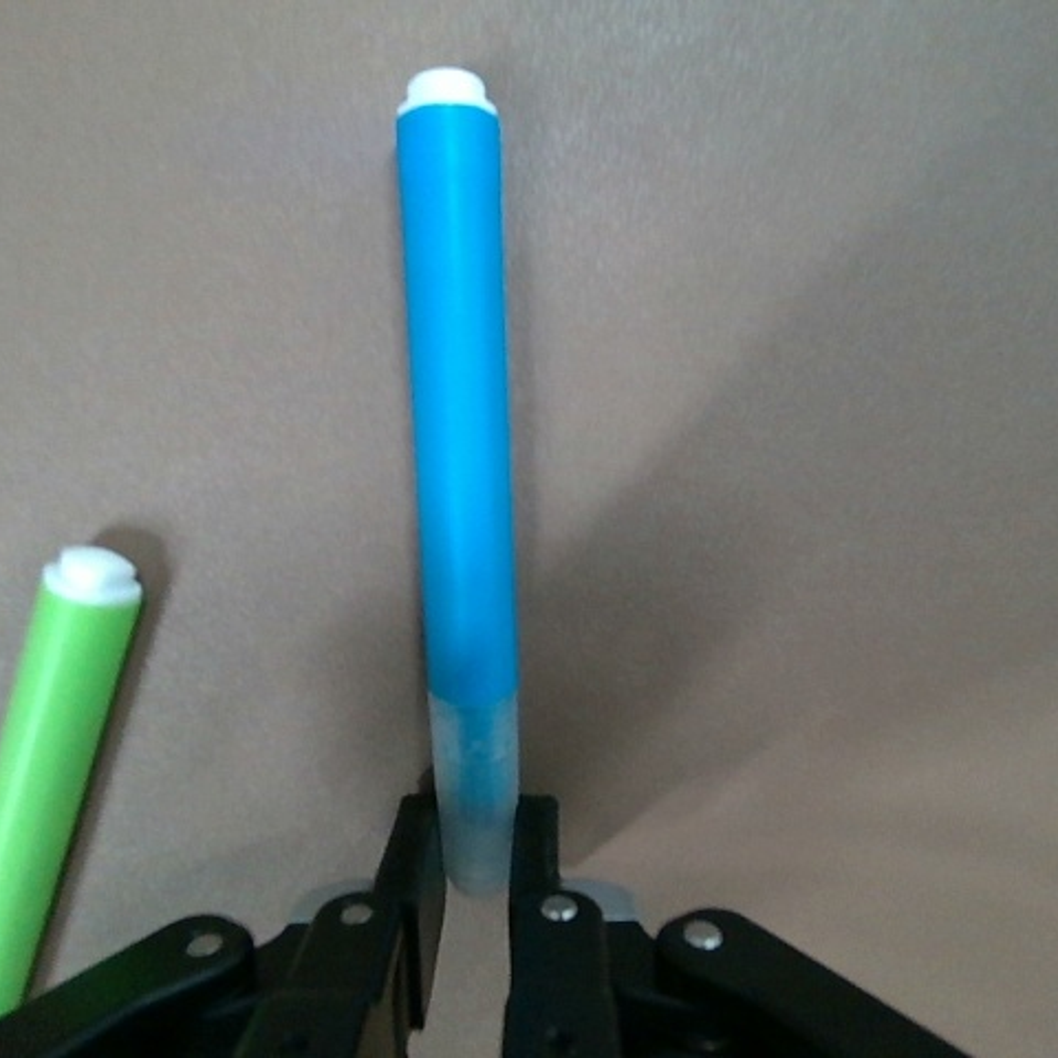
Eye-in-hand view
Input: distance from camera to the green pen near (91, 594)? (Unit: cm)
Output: 13.2
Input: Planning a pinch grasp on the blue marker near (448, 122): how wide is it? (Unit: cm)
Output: 1.4
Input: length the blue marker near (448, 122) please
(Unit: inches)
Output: 5.2
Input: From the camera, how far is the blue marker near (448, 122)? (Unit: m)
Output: 0.114
